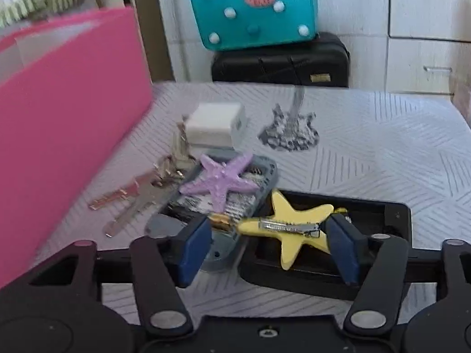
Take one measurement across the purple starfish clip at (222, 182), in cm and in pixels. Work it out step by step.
Physical size ~ 4.8 cm
Endpoints: (184, 184), (254, 182)
Size in the image = sqrt((254 - 184)**2 + (184 - 182)**2) = 70 px
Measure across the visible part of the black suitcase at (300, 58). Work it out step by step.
Physical size ~ 35.3 cm
Endpoints: (214, 55), (349, 60)
Size in the image = sqrt((349 - 214)**2 + (60 - 55)**2) = 135 px
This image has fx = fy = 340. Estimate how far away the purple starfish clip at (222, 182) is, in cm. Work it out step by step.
Distance = focal length * physical size / size in the image = 340 * 4.8 / 70 = 23.3 cm
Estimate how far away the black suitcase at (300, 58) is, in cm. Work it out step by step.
Distance = focal length * physical size / size in the image = 340 * 35.3 / 135 = 88.9 cm
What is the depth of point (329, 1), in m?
0.926
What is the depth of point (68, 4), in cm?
94.4
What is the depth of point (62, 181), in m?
0.212
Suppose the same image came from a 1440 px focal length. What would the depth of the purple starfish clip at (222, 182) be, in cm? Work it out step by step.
Distance = focal length * physical size / size in the image = 1440 * 4.8 / 70 = 98.7 cm
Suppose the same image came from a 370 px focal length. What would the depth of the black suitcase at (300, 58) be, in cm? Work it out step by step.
Distance = focal length * physical size / size in the image = 370 * 35.3 / 135 = 96.7 cm
